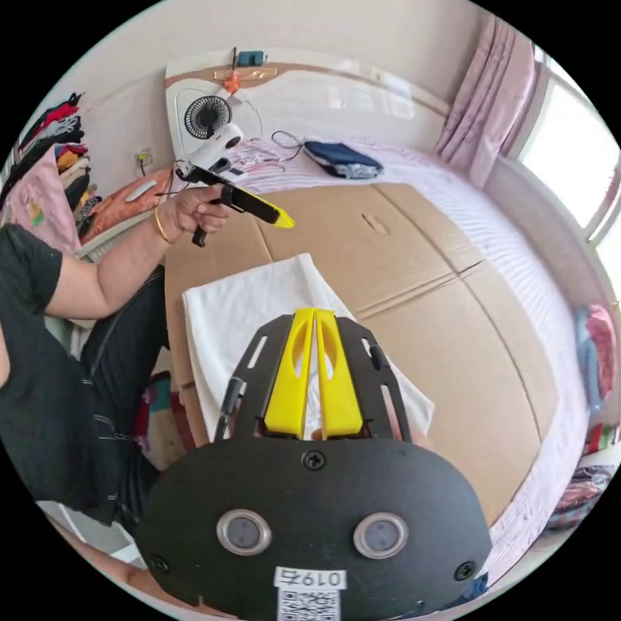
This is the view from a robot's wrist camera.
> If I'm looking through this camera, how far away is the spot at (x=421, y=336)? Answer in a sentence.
From the viewpoint of this photo, the spot at (x=421, y=336) is 47.4 cm away.
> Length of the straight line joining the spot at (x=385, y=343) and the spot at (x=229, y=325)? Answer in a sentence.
The vector from the spot at (x=385, y=343) to the spot at (x=229, y=325) has a length of 37.8 cm.
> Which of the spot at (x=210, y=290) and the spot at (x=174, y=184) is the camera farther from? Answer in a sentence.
Out of the spot at (x=210, y=290) and the spot at (x=174, y=184), the one further from the camera is the spot at (x=174, y=184).
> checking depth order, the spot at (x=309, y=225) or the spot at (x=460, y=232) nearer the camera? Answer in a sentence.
Comparing the spot at (x=309, y=225) and the spot at (x=460, y=232), the smaller distance from the camera belongs to the spot at (x=309, y=225).
